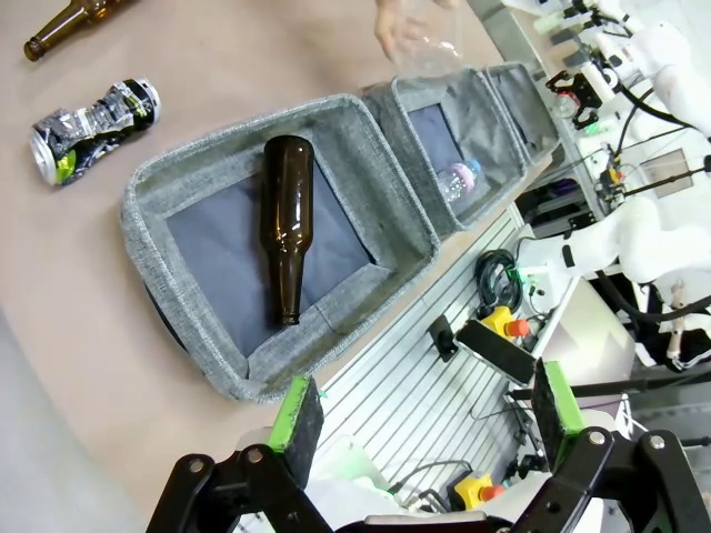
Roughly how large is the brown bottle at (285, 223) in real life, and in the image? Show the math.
Physical span ~ 19.6 cm
Endpoints: (283, 324), (288, 136)
Span in the image = sqrt((288 - 283)**2 + (324 - 136)**2) = 188 px
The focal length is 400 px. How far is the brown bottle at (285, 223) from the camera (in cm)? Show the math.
Depth = focal length * physical span / span in the image = 400 * 19.6 / 188 = 41.7 cm
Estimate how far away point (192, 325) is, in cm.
28.9
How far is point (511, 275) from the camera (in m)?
0.95
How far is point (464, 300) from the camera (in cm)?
85.7
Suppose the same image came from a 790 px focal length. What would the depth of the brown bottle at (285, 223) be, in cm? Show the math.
Depth = focal length * physical span / span in the image = 790 * 19.6 / 188 = 82.4 cm
